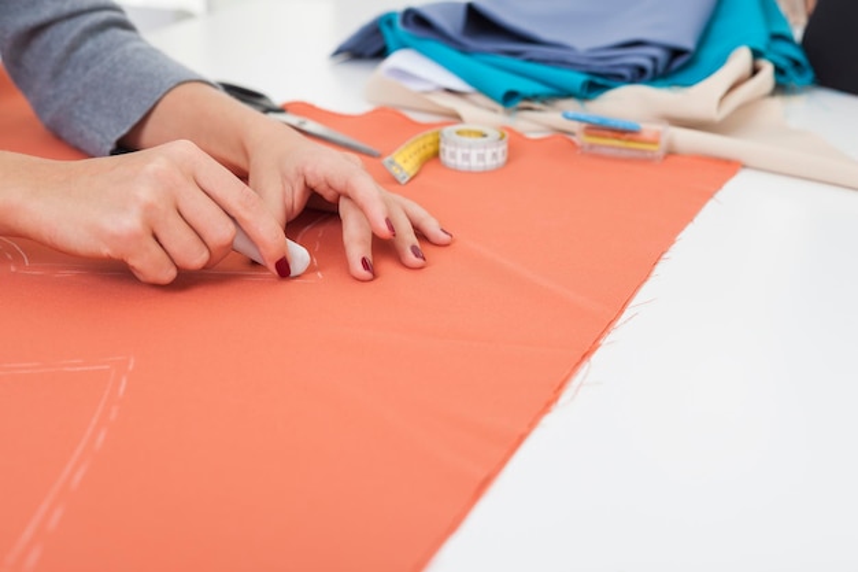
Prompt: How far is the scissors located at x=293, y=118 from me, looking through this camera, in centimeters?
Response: 116 centimeters.

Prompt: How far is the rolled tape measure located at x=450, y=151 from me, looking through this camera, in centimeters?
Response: 110 centimeters.

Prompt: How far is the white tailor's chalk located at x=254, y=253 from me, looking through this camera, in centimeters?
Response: 90 centimeters.

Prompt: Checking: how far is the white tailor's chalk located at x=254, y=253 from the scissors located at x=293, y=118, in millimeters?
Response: 289 millimeters.

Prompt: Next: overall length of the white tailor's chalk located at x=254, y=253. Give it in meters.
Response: 0.05 meters.

